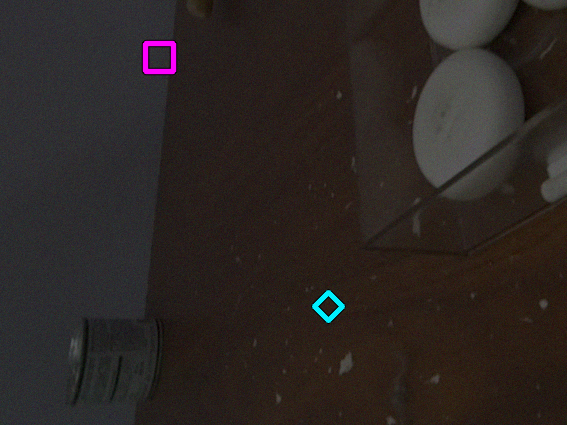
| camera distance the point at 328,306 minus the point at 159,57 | -54.6 centimetres |
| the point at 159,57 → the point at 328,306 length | 62.7 centimetres |
